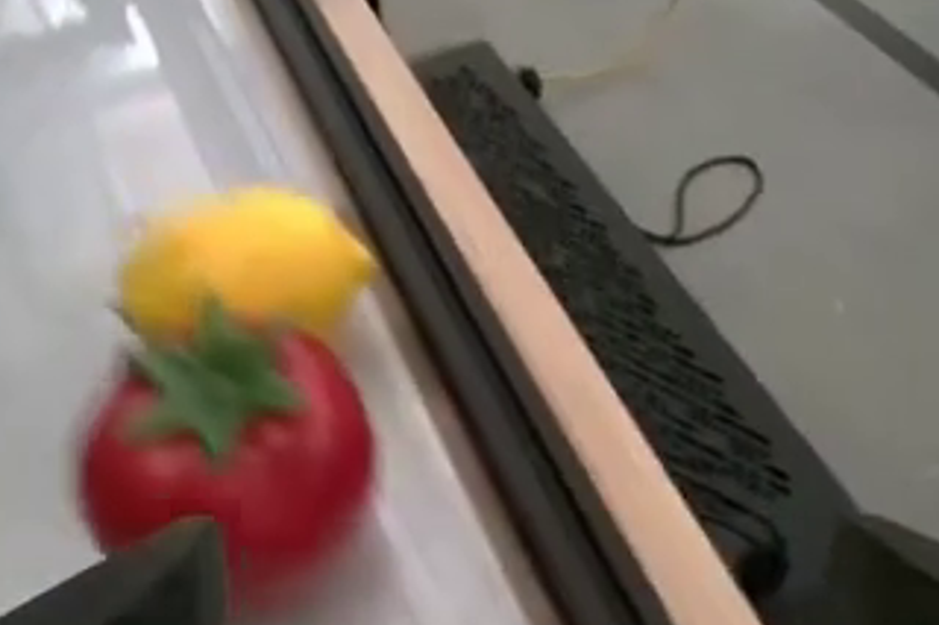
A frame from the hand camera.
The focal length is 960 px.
Does the lemon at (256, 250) come after or before the image centre in a left-to-right scan? Return JSON. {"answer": "before"}
Where, right or left, would the lemon be in a top-bottom flipped copy of the picture? Return JSON. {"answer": "left"}
If the photo were a map with north at the top, would the lemon be north of the tomato at (230, 441)? Return JSON. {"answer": "yes"}
